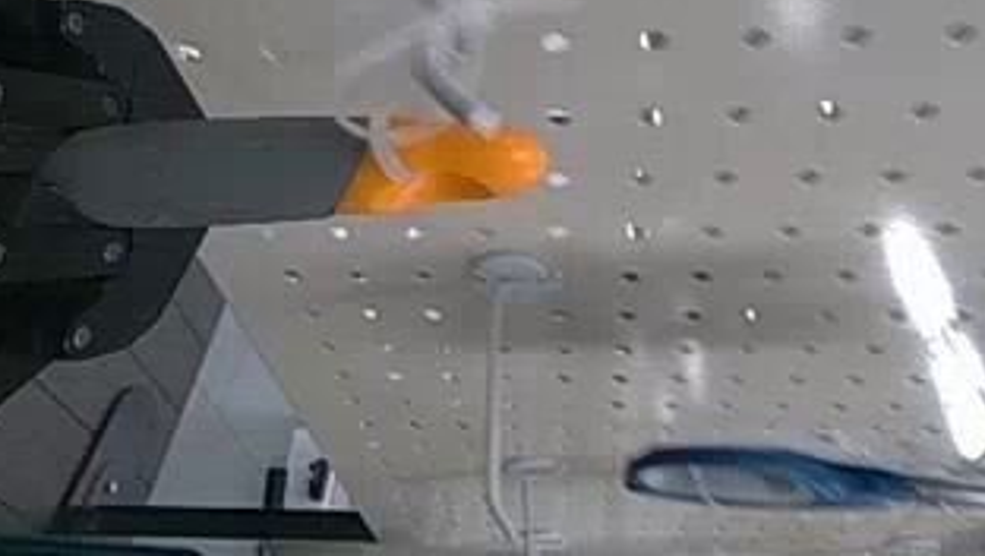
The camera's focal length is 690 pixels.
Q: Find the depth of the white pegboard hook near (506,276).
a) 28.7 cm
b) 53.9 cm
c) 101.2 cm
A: a
